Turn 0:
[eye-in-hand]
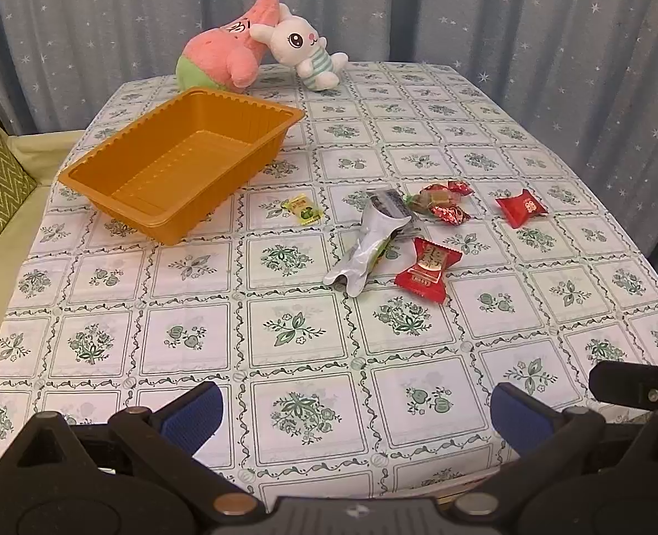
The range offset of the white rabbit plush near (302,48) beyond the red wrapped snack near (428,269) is 10.9 inches.
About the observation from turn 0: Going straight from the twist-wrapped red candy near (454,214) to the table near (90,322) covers 16.3 inches.
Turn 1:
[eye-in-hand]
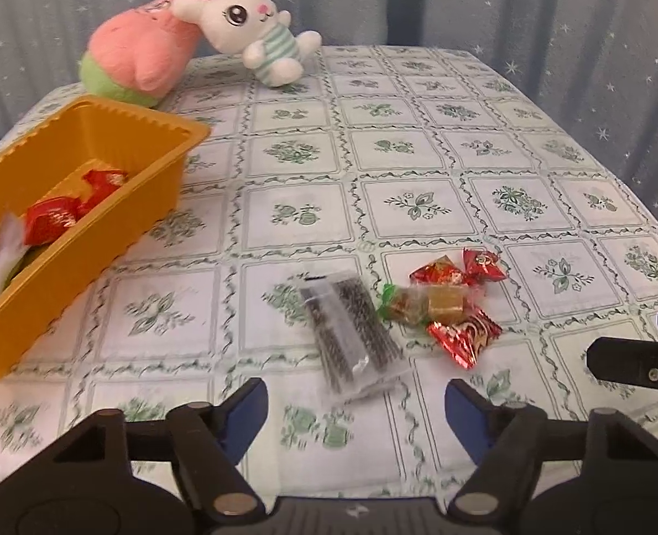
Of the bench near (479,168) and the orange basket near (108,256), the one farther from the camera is the bench.
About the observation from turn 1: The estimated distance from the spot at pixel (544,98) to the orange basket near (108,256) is 33.4 inches.
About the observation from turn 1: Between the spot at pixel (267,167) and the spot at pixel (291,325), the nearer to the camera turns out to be the spot at pixel (291,325).
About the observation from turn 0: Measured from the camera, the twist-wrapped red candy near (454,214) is 18.1 inches away.
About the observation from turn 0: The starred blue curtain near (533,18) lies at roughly 31.9 inches from the camera.
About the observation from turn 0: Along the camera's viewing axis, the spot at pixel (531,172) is 22.5 inches out.
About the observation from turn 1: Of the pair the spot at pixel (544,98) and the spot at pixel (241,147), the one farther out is the spot at pixel (544,98).
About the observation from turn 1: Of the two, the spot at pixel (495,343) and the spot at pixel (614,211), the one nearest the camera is the spot at pixel (495,343).
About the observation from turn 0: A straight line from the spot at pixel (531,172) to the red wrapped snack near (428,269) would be 12.7 inches long.
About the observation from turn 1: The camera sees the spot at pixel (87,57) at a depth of 16.0 inches.
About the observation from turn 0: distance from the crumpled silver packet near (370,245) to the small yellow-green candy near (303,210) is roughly 4.1 inches
